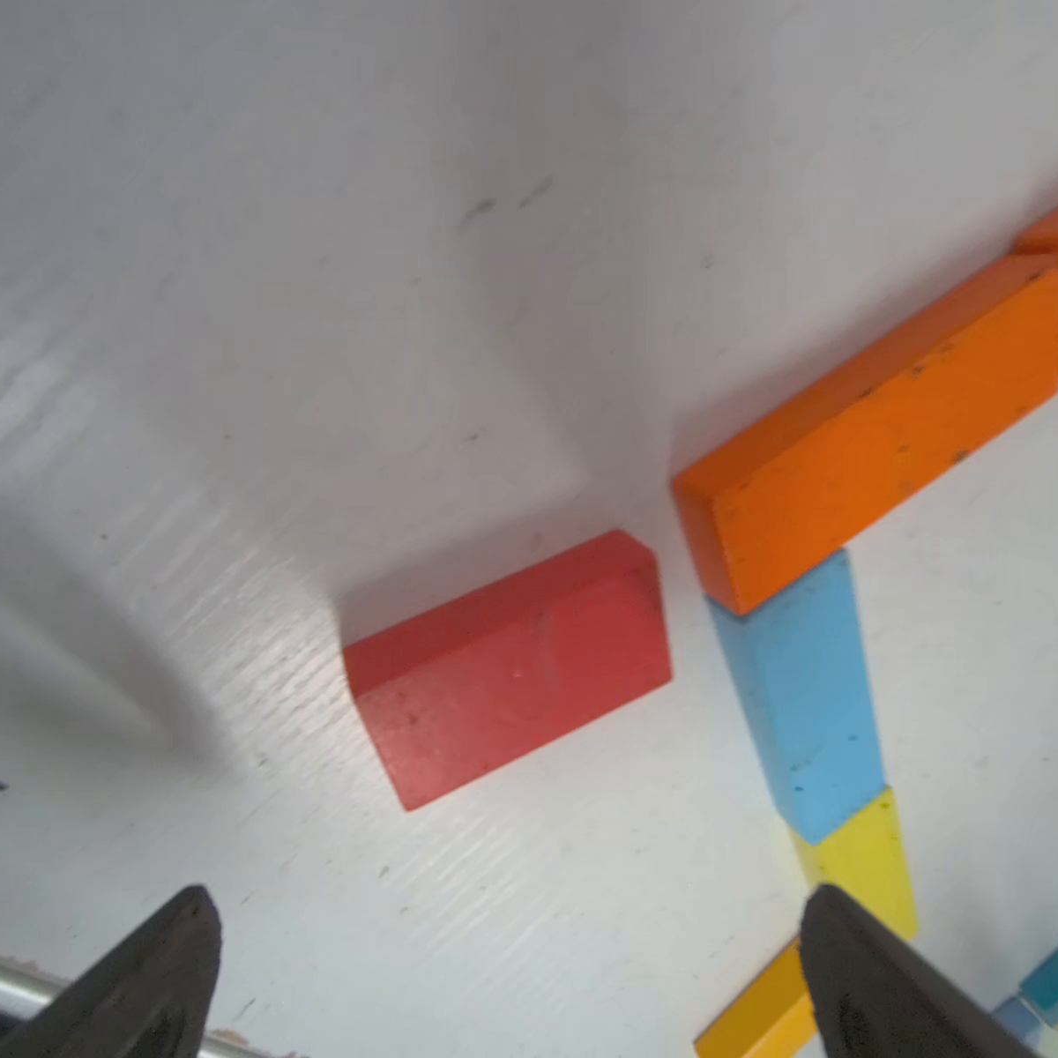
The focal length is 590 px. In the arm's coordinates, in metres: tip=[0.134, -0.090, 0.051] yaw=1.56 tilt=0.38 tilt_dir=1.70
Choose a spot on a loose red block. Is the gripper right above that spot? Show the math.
Loose red block: at (513, 669)
Going straight down, the gripper lands at: (437, 790)
Offset right in the image ≈ 0.016 m
Offset up in the image ≈ 0.023 m
Image right, in the arm's axes = (cos(yaw), sin(yaw)) = (cos(1.56), sin(1.56)) = (0.011, 1.000)
Image up, in the arm's axes = (-sin(yaw), cos(yaw)) = (-1.000, 0.011)
Move = offset right × image right + offset up × image up = 0.016 × (0.011, 1.000) + 0.023 × (-1.000, 0.011) = (-0.023, 0.016) m
Target = tip + move = (0.134, -0.090) + (-0.023, 0.016) = (0.111, -0.074) m
Length of the move = √((-0.023)² + 0.016²) = 0.028 m
Lined up (within 0.02 m)? 0.028 ≥ 0.02, so no
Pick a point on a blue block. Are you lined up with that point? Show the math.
Blue block: at (798, 696)
Going straight down, the gripper lands at: (437, 790)
Offset right in the image ≈ 0.089 m
Offset up in the image ≈ 0.000 m
Image right, in the arm's axes = (cos(yaw), sin(yaw)) = (cos(1.56), sin(1.56)) = (0.011, 1.000)
Image up, in the arm's axes = (-sin(yaw), cos(yaw)) = (-1.000, 0.011)
Move = offset right × image right + offset up × image up = 0.089 × (0.011, 1.000) + 0.000 × (-1.000, 0.011) = (0.001, 0.089) m
Target = tip + move = (0.134, -0.090) + (0.001, 0.089) = (0.135, -0.001) m
Length of the move = √(0.001² + 0.089²) = 0.089 m
Lined up (within 0.02 m)? 0.089 ≥ 0.02, so no
